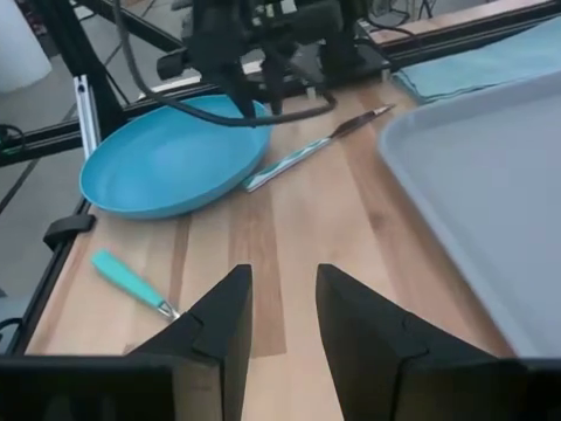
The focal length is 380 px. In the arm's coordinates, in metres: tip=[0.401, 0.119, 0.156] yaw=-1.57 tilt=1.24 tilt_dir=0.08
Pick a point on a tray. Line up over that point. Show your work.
Tray: at (501, 156)
Where the gripper would land: below the image
Error right in the image ~ 0.207 m
Error up in the image ~ 0.250 m
Image right, in the arm's axes = (cos(yaw), sin(yaw)) = (cos(-1.57), sin(-1.57)) = (0.001, -1.000)
Image up, in the arm's axes = (-sin(yaw), cos(yaw)) = (1.000, 0.001)
Move = error right * image right + error up * image up = 0.207 * (0.001, -1.000) + 0.250 * (1.000, 0.001) = (0.250, -0.207) m
Target = tip + move = (0.401, 0.119) + (0.250, -0.207) = (0.651, -0.088) m
Length of the move = sqrt(0.250**2 + (-0.207)**2) = 0.325 m
Lined up before moving (within 0.02 m)? 0.325 >= 0.02, so no
